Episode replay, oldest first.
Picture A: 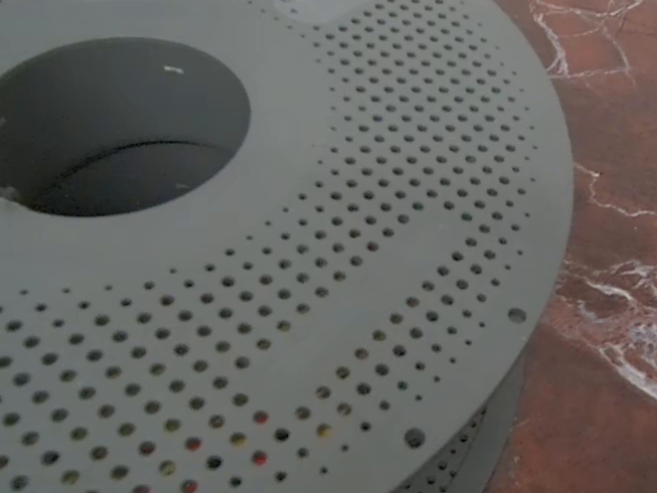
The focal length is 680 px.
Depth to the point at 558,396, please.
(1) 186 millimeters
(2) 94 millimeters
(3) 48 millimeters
(1)
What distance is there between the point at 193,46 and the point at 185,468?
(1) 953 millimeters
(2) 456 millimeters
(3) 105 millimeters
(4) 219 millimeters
(3)
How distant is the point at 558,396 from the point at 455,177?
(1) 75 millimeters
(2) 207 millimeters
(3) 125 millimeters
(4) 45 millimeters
(1)
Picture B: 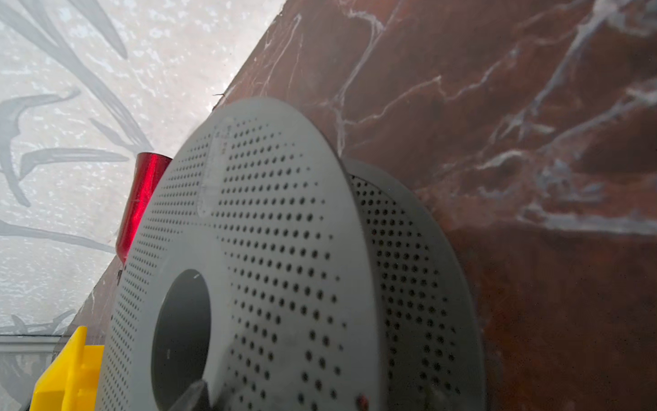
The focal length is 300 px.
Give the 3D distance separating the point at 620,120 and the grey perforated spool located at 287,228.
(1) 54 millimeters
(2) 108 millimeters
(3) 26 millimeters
(2)
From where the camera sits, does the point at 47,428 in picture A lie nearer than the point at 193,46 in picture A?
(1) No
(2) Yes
(2)
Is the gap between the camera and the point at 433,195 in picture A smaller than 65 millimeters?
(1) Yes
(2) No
(2)
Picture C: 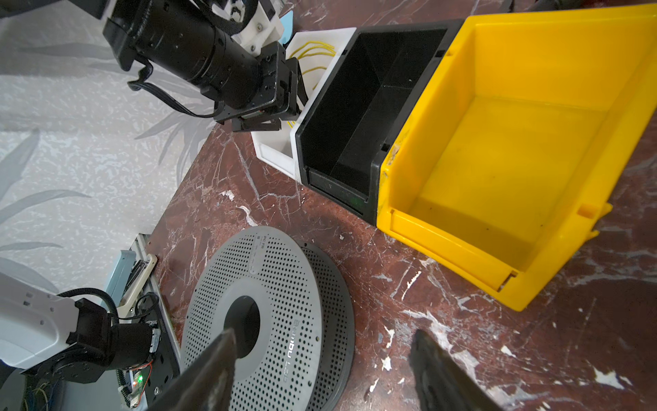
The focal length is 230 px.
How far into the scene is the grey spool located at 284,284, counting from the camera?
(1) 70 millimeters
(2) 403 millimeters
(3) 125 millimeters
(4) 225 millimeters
(4)
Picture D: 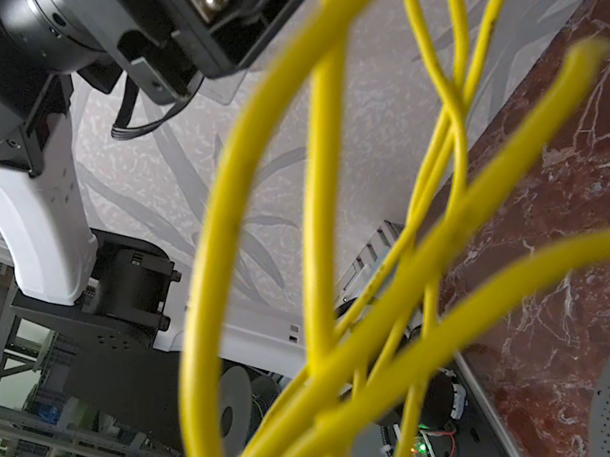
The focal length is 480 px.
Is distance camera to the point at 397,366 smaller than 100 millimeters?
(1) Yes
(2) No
(1)
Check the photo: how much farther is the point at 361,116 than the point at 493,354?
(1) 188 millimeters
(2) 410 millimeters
(1)
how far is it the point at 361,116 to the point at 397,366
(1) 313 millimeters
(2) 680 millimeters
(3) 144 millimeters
(2)
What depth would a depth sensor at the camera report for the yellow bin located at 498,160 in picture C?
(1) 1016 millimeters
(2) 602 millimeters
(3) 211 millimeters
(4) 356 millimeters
(3)
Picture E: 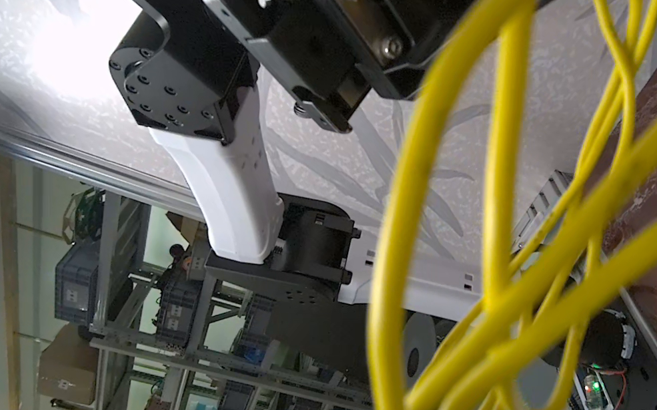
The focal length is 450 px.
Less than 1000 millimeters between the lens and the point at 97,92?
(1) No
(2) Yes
(2)
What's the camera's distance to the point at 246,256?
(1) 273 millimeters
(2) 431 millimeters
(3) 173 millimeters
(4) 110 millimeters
(2)
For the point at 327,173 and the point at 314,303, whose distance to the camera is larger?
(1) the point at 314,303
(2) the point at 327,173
(2)
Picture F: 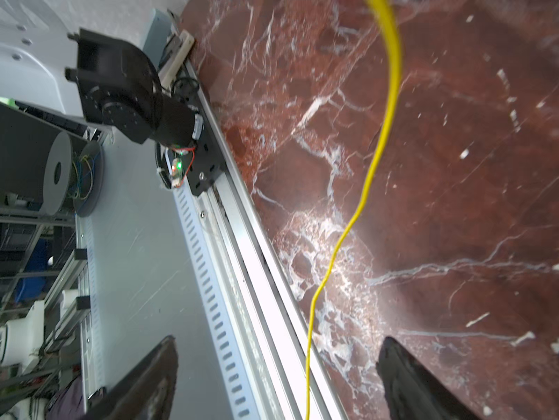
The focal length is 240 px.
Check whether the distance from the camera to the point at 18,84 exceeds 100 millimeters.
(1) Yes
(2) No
(1)
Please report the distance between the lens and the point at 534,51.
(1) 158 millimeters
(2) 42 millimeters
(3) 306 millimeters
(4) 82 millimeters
(1)
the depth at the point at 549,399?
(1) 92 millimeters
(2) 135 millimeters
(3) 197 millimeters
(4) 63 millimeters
(2)
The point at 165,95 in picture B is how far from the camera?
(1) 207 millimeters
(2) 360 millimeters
(2)
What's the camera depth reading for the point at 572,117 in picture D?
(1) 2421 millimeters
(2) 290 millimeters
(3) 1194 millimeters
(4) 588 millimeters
(4)
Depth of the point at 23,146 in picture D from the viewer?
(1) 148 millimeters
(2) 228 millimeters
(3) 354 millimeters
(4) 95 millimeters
(2)
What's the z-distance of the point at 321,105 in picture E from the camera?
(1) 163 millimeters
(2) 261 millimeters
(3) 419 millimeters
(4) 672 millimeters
(1)
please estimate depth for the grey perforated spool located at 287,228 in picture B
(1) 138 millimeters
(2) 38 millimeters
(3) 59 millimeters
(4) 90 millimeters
(4)
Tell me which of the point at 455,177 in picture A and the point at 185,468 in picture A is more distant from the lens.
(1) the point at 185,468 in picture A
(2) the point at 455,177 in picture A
(2)
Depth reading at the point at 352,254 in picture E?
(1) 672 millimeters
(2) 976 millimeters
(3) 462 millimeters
(3)
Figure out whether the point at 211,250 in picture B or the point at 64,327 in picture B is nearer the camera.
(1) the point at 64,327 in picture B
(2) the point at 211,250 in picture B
(2)
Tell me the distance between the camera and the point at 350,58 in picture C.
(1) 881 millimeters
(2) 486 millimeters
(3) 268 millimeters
(3)
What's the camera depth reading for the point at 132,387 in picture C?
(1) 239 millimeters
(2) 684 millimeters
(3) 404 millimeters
(3)
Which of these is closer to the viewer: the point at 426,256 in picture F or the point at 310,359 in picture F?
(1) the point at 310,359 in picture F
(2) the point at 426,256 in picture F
(2)
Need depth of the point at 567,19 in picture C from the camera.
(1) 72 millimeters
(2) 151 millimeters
(2)
